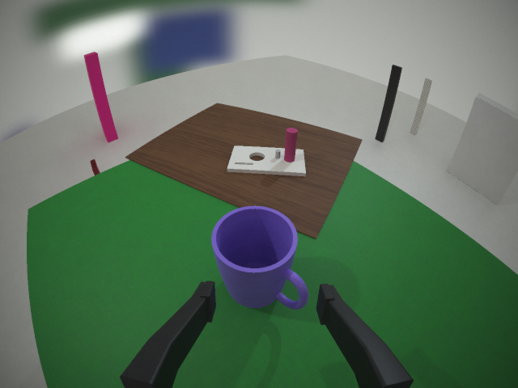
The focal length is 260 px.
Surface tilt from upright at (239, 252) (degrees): 6
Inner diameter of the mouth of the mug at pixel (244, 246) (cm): 7.9
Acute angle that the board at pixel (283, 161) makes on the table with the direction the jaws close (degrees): 3
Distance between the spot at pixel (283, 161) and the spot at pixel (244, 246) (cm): 25.3
